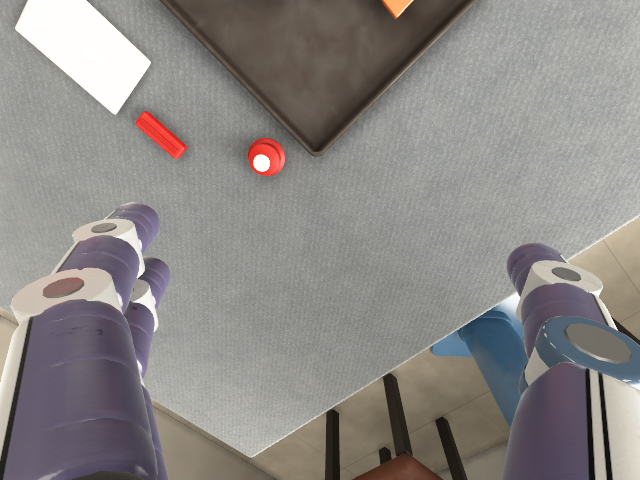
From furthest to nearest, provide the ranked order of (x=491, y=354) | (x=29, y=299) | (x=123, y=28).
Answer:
(x=491, y=354), (x=123, y=28), (x=29, y=299)

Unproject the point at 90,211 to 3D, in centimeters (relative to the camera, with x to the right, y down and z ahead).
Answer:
(-35.7, -4.4, 51.0)

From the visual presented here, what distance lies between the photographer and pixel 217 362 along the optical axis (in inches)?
25.30

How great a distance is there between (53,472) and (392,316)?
57.3 cm

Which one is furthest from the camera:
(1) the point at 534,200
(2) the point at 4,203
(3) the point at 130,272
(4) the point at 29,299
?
(2) the point at 4,203

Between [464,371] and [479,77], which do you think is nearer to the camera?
[479,77]

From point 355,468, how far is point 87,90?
2315 mm

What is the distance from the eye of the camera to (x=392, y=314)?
22.67 inches

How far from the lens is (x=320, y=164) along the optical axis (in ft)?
1.526

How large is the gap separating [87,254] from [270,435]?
0.786m

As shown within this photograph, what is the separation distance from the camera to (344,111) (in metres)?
0.429

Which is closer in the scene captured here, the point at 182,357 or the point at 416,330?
the point at 416,330

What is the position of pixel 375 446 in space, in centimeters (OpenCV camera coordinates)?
(32.4, 120.6, 191.7)

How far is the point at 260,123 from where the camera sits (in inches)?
17.47

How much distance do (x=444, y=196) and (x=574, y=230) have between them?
0.208 meters

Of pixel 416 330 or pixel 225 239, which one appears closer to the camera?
pixel 225 239

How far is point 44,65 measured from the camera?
42.2 cm

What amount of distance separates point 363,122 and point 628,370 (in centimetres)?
41.5

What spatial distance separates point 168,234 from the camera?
20.59 inches

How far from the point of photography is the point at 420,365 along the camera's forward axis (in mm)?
1624

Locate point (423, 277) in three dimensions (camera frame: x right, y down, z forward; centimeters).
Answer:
(17.0, 6.2, 54.1)

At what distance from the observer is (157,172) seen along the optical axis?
479 millimetres

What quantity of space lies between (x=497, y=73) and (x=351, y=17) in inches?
7.58
